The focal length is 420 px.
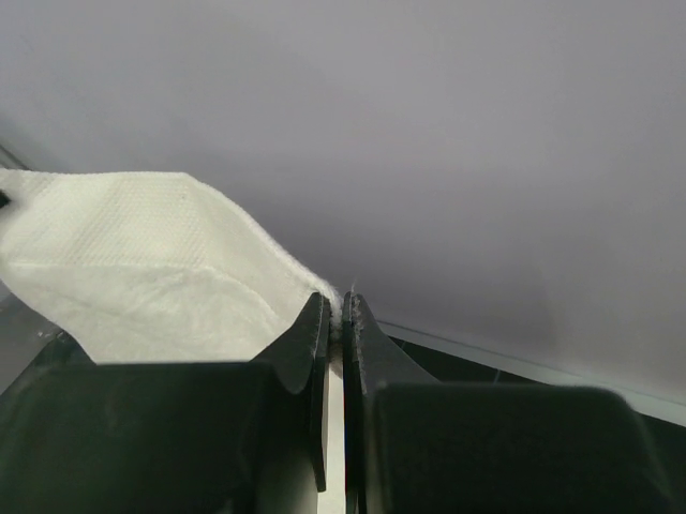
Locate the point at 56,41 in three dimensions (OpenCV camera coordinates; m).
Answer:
(-0.255, -0.190, 0.367)

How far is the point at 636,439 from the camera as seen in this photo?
1.22 inches

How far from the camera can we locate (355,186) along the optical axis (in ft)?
1.03

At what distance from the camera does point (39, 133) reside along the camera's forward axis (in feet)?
1.88

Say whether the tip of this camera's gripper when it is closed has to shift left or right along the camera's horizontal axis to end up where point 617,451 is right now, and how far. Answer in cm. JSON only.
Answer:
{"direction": "right", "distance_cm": 2.3}

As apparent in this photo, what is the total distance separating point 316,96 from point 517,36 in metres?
0.13

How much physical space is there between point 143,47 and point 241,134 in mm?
94

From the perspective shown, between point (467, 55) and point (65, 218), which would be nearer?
point (467, 55)

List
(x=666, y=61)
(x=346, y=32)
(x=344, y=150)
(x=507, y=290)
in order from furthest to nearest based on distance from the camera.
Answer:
(x=507, y=290), (x=344, y=150), (x=346, y=32), (x=666, y=61)

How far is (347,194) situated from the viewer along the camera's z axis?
1.078 ft

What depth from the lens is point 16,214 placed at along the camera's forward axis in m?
0.32

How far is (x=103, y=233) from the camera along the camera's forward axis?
0.993 feet

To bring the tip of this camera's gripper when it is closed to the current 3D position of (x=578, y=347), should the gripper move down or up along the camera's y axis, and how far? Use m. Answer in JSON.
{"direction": "down", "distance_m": 0.054}

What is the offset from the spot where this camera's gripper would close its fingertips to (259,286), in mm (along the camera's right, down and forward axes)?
(-50, 1, 114)

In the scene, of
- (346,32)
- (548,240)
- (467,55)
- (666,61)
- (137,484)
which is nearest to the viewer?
(137,484)

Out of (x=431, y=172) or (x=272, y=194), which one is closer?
(x=431, y=172)

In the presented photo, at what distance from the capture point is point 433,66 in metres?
0.21

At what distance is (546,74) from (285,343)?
0.550 ft

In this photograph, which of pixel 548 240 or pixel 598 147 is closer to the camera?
pixel 598 147

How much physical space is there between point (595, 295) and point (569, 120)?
0.444 ft

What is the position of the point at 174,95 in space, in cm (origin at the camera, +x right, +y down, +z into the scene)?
(-14.0, -13.2, 34.2)

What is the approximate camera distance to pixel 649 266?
23.6cm

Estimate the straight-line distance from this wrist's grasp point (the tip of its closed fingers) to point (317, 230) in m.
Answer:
0.25

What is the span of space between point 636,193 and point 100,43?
39.3cm

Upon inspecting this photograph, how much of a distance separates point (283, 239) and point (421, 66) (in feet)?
0.89

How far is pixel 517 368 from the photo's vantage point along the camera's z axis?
15.29 inches

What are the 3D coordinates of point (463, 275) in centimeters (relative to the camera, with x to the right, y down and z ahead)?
(9.5, 1.5, 33.5)
